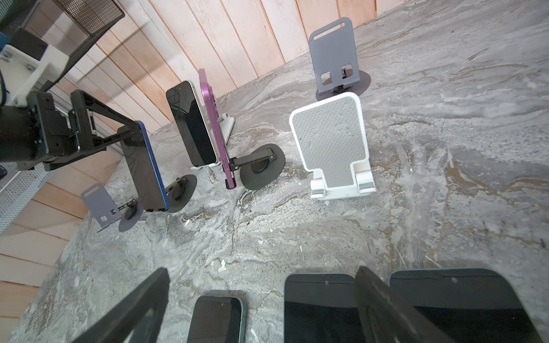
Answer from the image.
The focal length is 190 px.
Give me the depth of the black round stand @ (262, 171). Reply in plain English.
The black round stand @ (262, 171) sits about 31.0 centimetres away.
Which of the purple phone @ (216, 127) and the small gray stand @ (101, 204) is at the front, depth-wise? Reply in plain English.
It's the purple phone.
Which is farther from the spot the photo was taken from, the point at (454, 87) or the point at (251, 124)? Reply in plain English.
That would be the point at (251, 124).
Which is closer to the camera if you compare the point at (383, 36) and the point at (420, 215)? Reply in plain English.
Should be the point at (420, 215).
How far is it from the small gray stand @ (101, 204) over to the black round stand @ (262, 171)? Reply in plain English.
~34.9 centimetres
